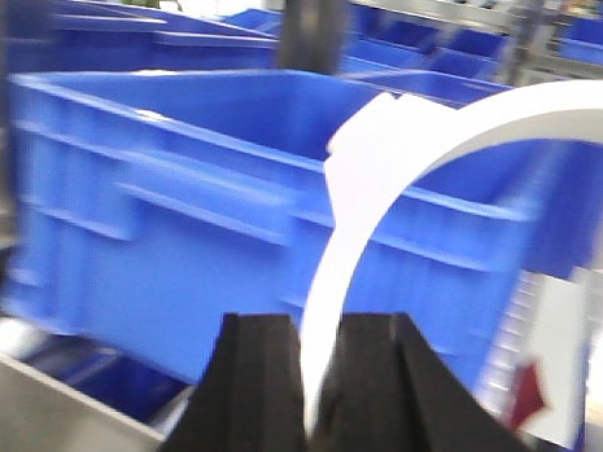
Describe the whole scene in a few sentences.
A large blue plastic bin stands out behind a smooth, curved white object that arcs in from the right. Dark gripper fingers are visible at the bottom of the view. More blue containers can be seen in the blurry background.
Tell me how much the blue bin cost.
I can't tell what the blue bin cost from a photo.
Who's farther from the camera here, the spot at <332, 324> or the spot at <475, 412>?
spot at <332, 324>
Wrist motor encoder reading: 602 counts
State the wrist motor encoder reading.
The wrist motor encoder reads 602 counts.
Please identify which of the spot at <332, 447> and the spot at <91, 113> is nearest the camera.
spot at <332, 447>
From where this photo was taken, how far away is the blue bin seen at <200, 209>? Report lengths in cm. Digits only.
37.2
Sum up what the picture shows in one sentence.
The picture shows a curved white object by a gripper's dark fingers, with blue bins out of focus behind it.
